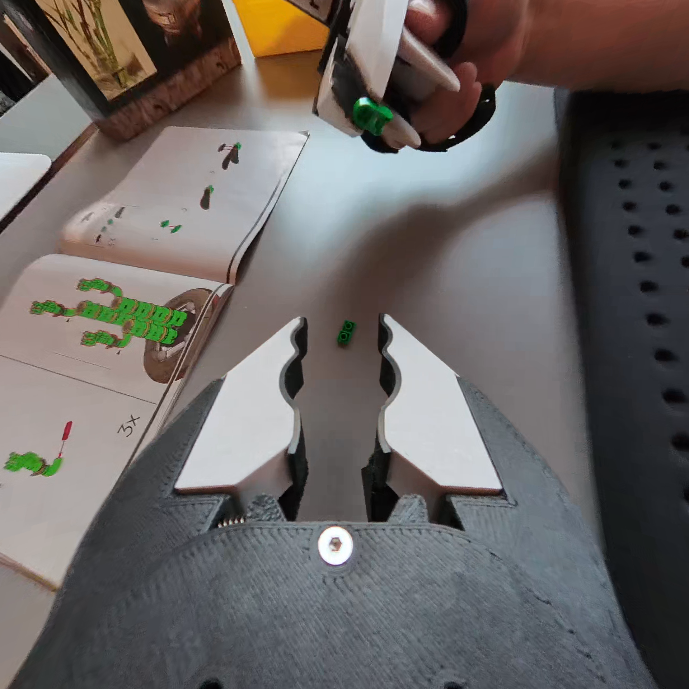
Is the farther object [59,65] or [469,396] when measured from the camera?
[59,65]

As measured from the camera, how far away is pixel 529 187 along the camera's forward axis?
0.233 m

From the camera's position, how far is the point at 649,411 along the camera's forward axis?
137 millimetres

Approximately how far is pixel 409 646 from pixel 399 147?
21.1 centimetres

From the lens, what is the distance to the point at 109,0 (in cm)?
26.6

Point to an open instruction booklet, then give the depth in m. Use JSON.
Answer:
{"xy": [149, 261], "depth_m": 0.239}

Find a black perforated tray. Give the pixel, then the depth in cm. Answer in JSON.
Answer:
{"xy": [633, 298], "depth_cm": 16.1}

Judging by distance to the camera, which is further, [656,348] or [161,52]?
[161,52]

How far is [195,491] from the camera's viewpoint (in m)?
0.063

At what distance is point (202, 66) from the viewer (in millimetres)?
346

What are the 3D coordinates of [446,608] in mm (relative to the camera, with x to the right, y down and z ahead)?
(15, 39, 43)

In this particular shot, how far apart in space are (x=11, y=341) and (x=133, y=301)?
0.320 ft

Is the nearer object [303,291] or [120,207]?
[303,291]

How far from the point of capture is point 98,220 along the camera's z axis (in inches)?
10.13

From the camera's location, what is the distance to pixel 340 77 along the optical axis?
116 mm

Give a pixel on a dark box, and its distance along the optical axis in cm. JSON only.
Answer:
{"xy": [112, 56], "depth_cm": 28.6}

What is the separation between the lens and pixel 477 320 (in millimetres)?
189

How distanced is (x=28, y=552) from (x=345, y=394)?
19.2 cm

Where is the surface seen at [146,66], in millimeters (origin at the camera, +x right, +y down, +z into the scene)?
(-211, -296, 308)

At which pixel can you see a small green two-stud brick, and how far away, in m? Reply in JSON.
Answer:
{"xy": [346, 332], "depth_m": 0.190}

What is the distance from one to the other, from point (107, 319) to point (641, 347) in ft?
1.099
